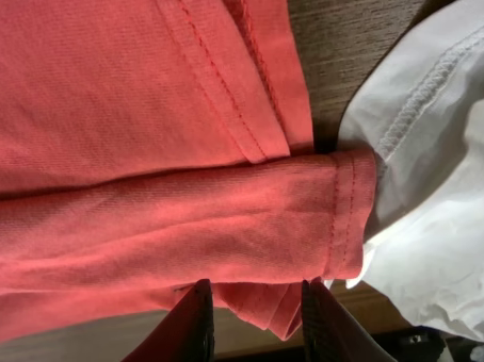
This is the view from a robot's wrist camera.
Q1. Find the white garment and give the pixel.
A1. (481, 161)

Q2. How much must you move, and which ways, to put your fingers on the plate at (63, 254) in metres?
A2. Plate not visible

